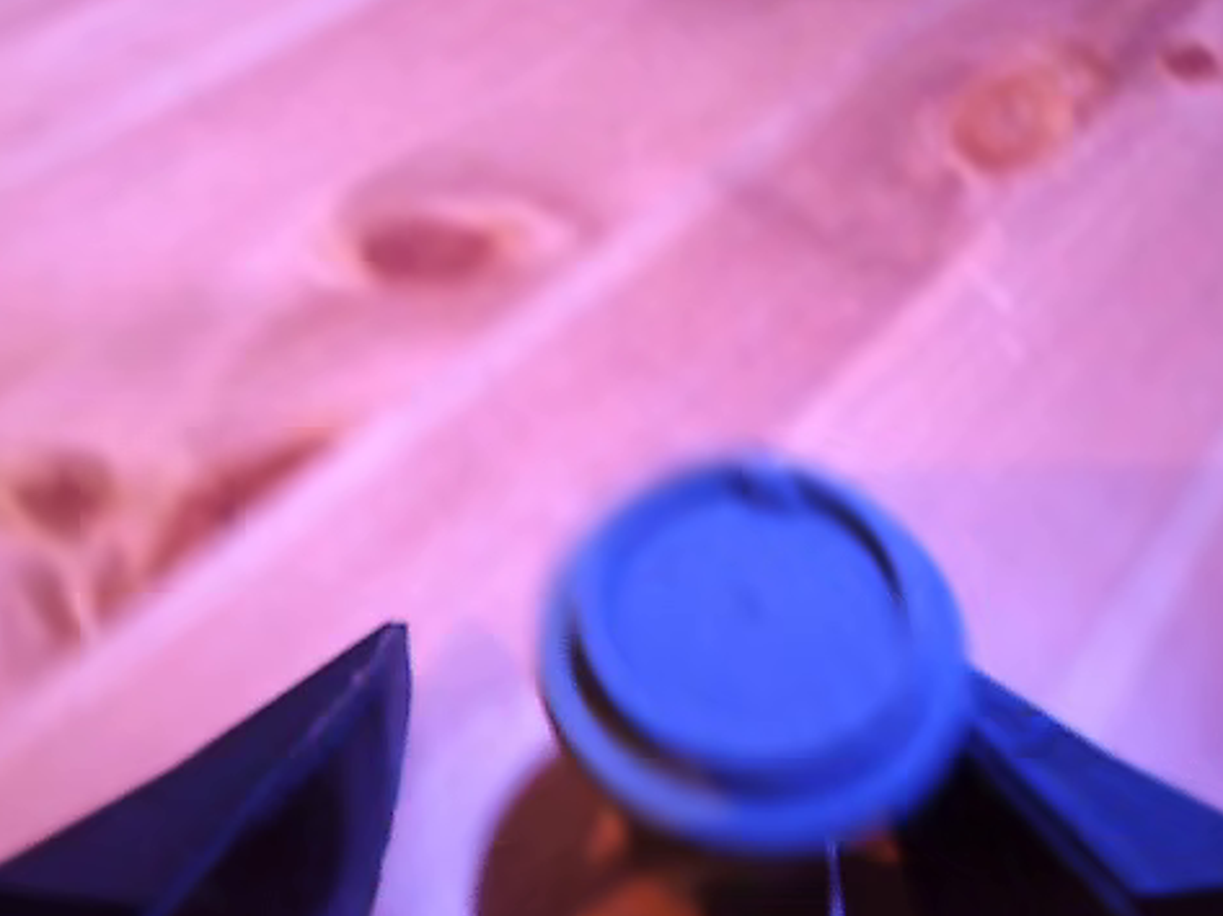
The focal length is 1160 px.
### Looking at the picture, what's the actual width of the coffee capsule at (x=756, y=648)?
~34 millimeters

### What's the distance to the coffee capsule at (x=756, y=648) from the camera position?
~94 millimeters

